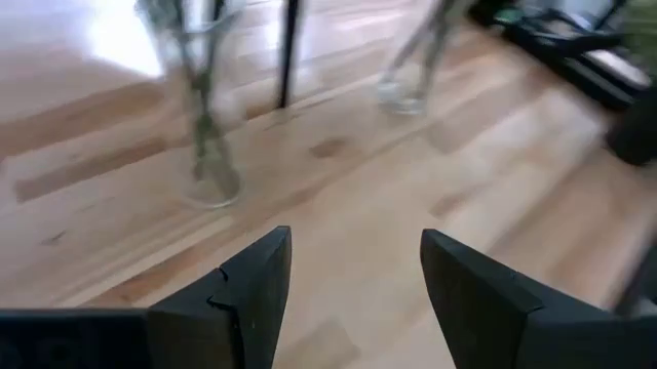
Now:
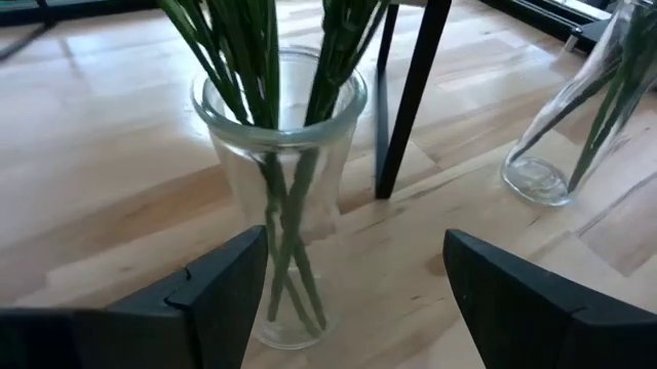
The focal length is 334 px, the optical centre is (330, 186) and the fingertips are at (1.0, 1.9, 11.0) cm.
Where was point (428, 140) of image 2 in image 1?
[320, 68]
